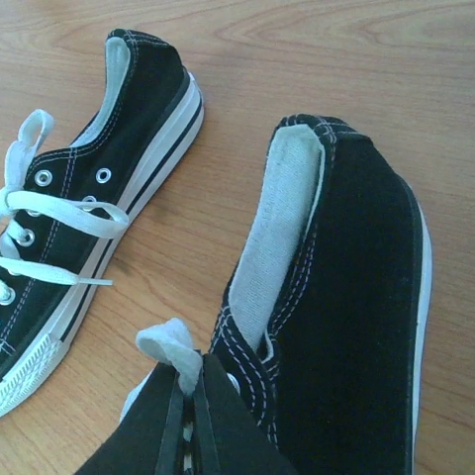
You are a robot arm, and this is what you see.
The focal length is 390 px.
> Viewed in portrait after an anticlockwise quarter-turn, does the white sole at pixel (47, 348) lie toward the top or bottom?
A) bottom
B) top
A
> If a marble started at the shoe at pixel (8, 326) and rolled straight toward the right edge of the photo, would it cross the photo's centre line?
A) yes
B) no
A
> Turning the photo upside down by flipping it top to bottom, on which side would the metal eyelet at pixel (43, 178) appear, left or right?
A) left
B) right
A
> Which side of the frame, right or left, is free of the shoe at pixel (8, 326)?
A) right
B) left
A
